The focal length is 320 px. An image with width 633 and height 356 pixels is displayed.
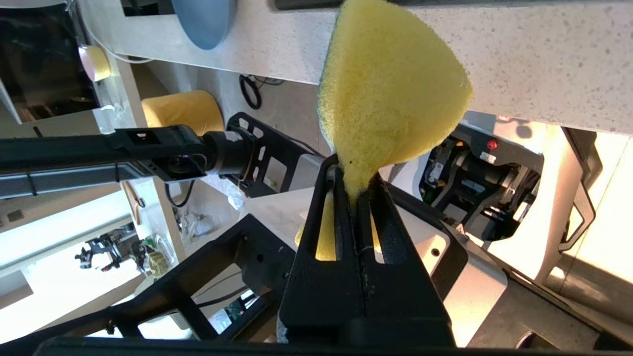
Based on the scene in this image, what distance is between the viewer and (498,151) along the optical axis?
36.05 inches

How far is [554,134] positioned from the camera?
2.636 feet

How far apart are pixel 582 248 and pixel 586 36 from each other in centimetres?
110.7

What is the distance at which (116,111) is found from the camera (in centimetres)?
122.6

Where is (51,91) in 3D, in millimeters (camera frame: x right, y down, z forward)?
(-1028, -333, 1233)

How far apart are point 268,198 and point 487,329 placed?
326mm

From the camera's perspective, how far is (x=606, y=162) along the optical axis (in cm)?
96.2

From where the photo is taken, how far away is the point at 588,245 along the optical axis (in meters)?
1.049

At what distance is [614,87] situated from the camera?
10.08 inches

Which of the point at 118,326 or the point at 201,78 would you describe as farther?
the point at 201,78

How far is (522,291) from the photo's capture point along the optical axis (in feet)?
1.253

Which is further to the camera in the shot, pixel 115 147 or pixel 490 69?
pixel 115 147

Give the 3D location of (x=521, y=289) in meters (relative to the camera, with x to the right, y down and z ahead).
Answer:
(0.245, 0.135, 0.382)

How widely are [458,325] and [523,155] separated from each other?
64.0cm

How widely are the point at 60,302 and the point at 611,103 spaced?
489.7cm

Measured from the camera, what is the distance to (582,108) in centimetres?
27.4

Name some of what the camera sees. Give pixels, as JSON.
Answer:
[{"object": "sponge", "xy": [385, 84]}]

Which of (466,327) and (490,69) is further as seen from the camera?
(466,327)
